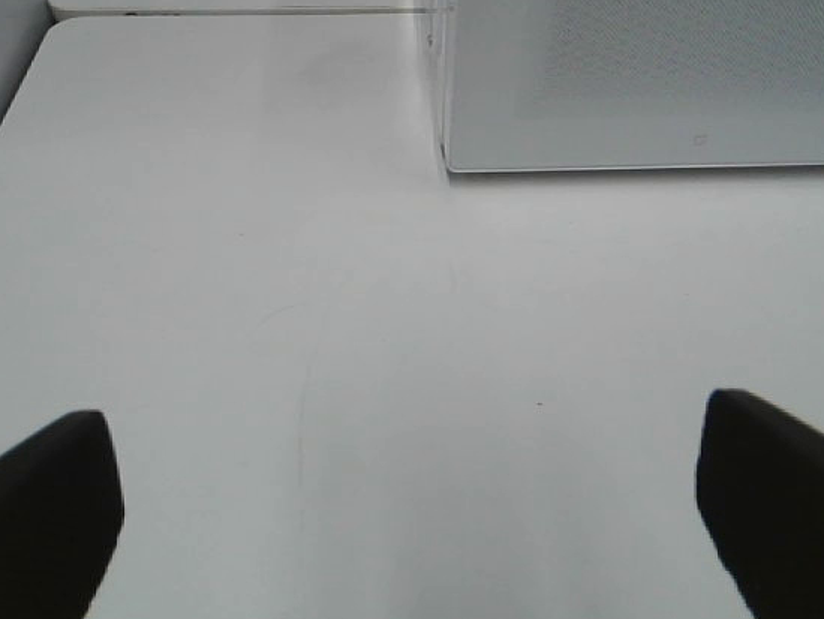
Operator: what's the in-plane offset to the microwave at x=668, y=68 from the tool tip's line
Robot: 175 mm right / 39 mm up
Operator: find the forward offset of the microwave at x=668, y=68 from the fingertips along the tool axis
Robot: 406 mm
